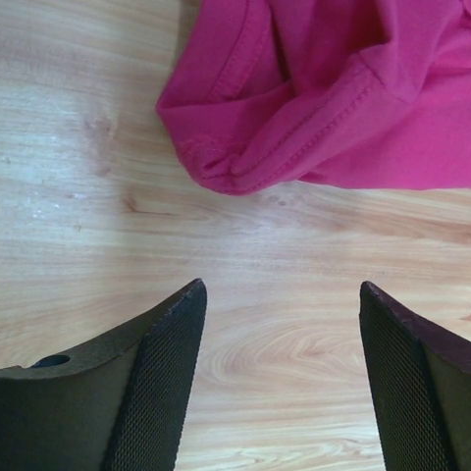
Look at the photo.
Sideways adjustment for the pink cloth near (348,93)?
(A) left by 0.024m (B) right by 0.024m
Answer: B
